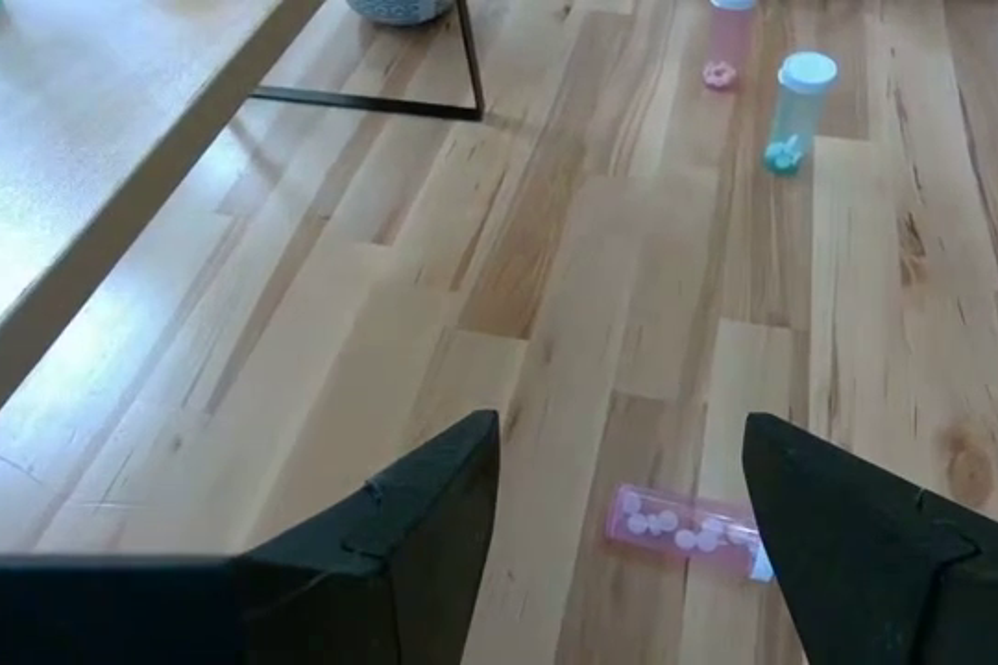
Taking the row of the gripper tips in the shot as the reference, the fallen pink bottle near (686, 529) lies below it.
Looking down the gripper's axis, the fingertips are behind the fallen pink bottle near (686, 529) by 10.1 cm.
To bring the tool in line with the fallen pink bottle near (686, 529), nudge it right.
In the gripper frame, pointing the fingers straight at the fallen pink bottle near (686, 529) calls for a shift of 3.2 cm to the right and 9.7 cm down.
